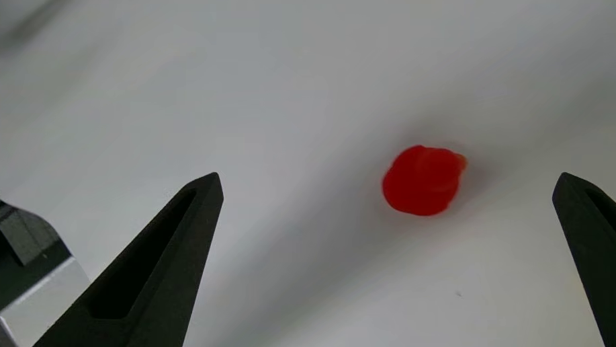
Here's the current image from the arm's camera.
How much jaw opening does the duck at (422, 181) require (m)? Answer in a sentence. The estimated width of the duck at (422, 181) is 0.050 metres.
